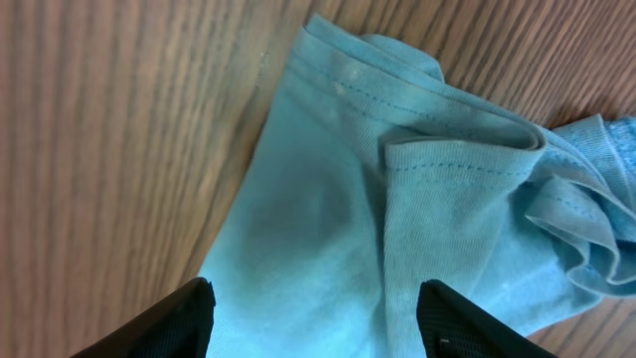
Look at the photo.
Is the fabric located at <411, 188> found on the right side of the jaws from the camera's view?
yes

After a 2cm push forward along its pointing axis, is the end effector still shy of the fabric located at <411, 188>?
yes

